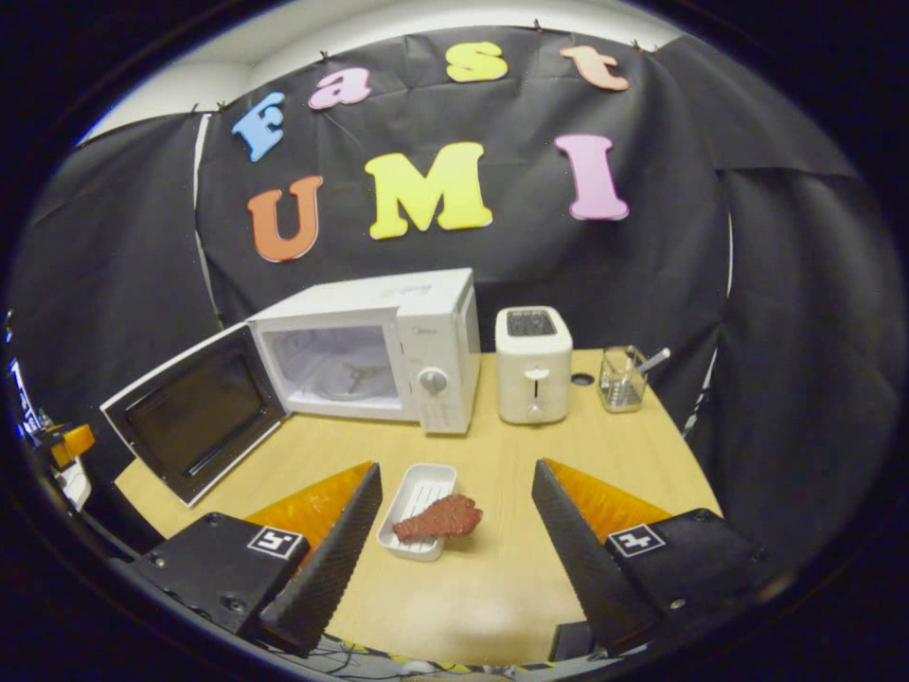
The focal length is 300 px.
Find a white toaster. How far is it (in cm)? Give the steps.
Location: (533, 344)
Edges: (497, 364), (571, 364)
Size in pixels = 571 - 497 = 74 px
True size ~ 12.1 cm
Depth = focal length * true size / size in pixels = 300 * 12.1 / 74 = 49.1 cm
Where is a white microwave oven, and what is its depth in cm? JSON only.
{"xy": [361, 351], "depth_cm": 68.7}
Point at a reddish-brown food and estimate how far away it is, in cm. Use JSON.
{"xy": [449, 519], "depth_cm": 26.3}
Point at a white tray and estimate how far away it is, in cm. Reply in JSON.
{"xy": [428, 481], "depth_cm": 39.3}
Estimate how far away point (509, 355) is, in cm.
46.0
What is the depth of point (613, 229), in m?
0.67
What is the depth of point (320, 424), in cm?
55.0
